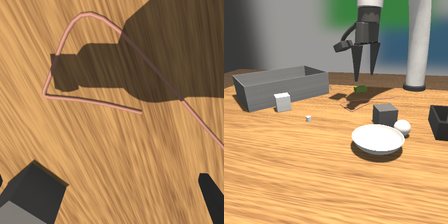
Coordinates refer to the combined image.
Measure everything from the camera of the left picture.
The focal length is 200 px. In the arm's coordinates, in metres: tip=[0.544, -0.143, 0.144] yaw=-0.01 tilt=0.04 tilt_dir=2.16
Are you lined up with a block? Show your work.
Block: at (28, 199)
Where the gripper would land: (111, 105)
Error right in the image ≈ -0.080 m
Error up in the image ≈ -0.085 m
Image right, in the arm's axes = (cos(yaw), sin(yaw)) = (cos(-0.01), sin(-0.01)) = (1.000, -0.010)
Image up, in the arm's axes = (-sin(yaw), cos(yaw)) = (0.010, 1.000)
Move = error right * image right + error up * image up = -0.080 * (1.000, -0.010) + (-0.085) * (0.010, 1.000) = (-0.081, -0.084) m
Goal = tip + move = (0.544, -0.143) + (-0.081, -0.084) = (0.463, -0.227) m
Distance to move = sqrt((-0.081)^2 + (-0.084)^2) = 0.117 m
Lined up (within 0.02 m)? 0.117 >= 0.02, so no
